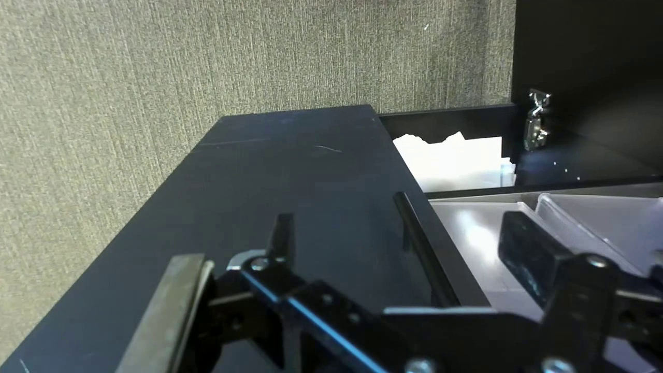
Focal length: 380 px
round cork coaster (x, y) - Not in the image.
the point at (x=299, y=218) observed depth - 0.36 m.
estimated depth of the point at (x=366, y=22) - 0.79 m.
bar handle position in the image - (x=427, y=249)
